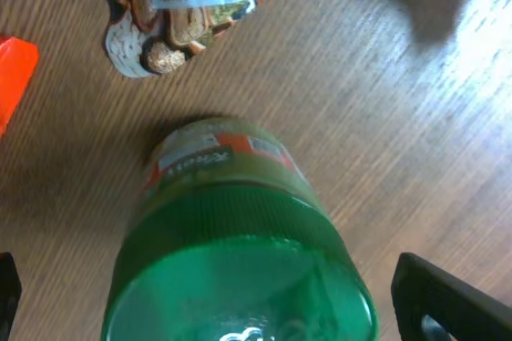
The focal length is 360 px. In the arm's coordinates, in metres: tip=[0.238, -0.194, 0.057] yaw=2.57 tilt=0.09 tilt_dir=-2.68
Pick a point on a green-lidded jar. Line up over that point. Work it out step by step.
Green-lidded jar: pixel (236, 272)
Going straight down, the gripper lands at: (208, 272)
Gap right in the picture ≈ 0.006 m
Gap up in the picture ≈ 0.013 m
Picture right, in the arm's axes = (cos(yaw), sin(yaw)) = (cos(2.57), sin(2.57)) = (-0.841, 0.541)
Picture up, in the arm's axes = (-sin(yaw), cos(yaw)) = (-0.541, -0.841)
Move = gap right × picture right + gap up × picture up = 0.006 × (-0.841, 0.541) + 0.013 × (-0.541, -0.841) = (-0.012, -0.008) m
Target = tip + move = (0.238, -0.194) + (-0.012, -0.008) = (0.226, -0.202) m
Length of the move = √((-0.012)² + (-0.008)²) = 0.014 m
Lined up already (within 0.02 m)? 0.014 < 0.02, so yes
